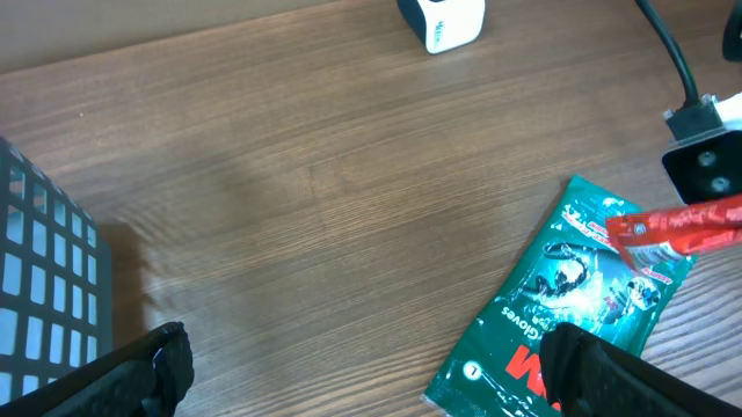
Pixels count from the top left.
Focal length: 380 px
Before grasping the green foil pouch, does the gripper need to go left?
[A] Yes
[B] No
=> [B]
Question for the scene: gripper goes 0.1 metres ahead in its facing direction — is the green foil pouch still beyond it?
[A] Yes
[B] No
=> [A]
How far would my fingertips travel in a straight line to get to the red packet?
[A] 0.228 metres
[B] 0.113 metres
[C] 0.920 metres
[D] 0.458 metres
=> [A]
